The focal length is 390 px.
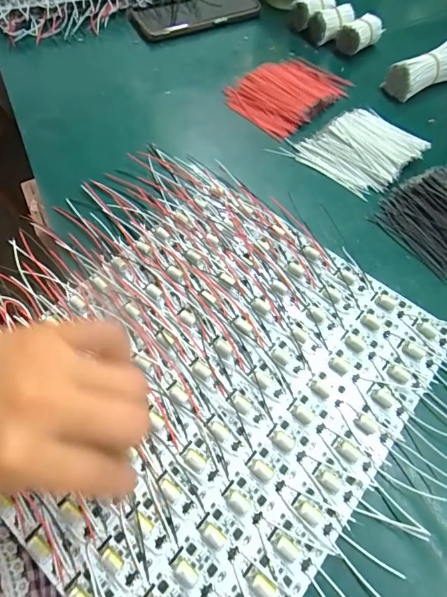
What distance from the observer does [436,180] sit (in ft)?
1.134

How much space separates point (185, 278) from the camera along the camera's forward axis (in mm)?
305

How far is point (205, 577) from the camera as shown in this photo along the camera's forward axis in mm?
213

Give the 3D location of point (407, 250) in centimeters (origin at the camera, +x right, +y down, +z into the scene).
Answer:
(15.9, -4.1, 33.2)

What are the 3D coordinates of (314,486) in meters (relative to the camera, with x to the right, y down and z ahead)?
(0.056, 0.115, 0.237)

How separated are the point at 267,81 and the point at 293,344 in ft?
1.001

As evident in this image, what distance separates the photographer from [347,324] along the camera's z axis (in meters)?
0.294

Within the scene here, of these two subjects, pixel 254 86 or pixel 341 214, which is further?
pixel 254 86

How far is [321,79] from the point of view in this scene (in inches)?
17.59

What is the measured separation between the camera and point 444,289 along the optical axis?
1.010 ft

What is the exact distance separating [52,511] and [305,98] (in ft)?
1.381

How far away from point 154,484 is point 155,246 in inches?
7.05

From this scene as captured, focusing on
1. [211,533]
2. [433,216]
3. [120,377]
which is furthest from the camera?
[433,216]

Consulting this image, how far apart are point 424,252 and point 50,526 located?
1.111 ft

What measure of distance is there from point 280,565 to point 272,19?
596 mm

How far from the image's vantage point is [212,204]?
345 millimetres

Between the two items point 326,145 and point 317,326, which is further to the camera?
point 326,145

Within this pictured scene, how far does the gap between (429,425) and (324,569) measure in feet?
0.368

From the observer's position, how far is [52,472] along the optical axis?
158 mm

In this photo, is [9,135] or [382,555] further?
[9,135]

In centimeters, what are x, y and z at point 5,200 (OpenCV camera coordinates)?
(-74.0, -33.1, 131.0)

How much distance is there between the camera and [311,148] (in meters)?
0.385

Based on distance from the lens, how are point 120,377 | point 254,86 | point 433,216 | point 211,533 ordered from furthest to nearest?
point 254,86
point 433,216
point 211,533
point 120,377
